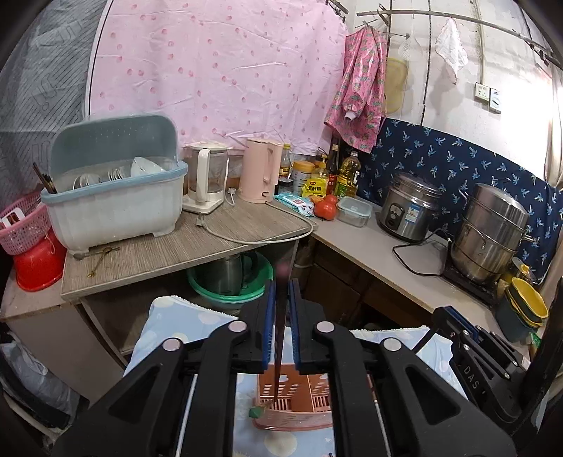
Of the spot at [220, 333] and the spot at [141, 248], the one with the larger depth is the spot at [141, 248].
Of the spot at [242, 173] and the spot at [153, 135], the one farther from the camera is the spot at [242, 173].
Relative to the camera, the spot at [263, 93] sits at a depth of 78.2 cm.
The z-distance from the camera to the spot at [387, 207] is 83.9 cm.
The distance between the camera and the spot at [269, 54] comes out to 68.7 cm.
